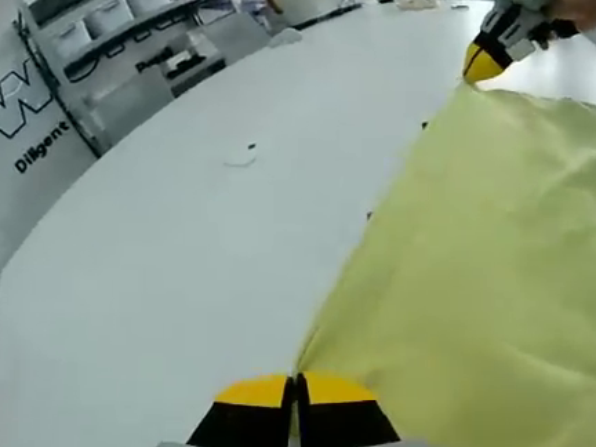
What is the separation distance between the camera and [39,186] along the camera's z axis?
1565 mm

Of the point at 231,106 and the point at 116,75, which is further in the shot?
the point at 116,75

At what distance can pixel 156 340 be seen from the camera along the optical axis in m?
0.17

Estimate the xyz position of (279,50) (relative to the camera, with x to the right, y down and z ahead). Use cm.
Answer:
(-5.1, -55.0, 81.2)

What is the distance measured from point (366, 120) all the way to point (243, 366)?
253 millimetres

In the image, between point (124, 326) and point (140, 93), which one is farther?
point (140, 93)

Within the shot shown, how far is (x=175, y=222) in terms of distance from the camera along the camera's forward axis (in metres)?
0.26

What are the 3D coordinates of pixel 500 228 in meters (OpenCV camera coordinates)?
(0.117, 0.000, 0.140)

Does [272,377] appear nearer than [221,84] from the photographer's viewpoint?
Yes

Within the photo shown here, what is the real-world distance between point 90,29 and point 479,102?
2193 millimetres

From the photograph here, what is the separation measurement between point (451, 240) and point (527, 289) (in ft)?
0.17

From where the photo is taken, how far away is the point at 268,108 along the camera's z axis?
0.41 metres

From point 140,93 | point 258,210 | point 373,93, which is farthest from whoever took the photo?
point 140,93

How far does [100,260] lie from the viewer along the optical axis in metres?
0.27

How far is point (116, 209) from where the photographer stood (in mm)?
352

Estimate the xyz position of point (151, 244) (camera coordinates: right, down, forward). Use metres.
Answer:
(-0.140, 0.019, 0.254)

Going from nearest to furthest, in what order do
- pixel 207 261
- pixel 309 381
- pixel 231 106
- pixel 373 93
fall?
1. pixel 309 381
2. pixel 207 261
3. pixel 373 93
4. pixel 231 106

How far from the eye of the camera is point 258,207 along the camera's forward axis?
237 millimetres

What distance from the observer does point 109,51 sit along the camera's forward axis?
69.24 inches

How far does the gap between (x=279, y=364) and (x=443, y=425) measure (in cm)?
8.6

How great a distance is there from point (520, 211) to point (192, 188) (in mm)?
300

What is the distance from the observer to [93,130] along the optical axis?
4.584 feet

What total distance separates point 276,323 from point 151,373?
0.298 feet
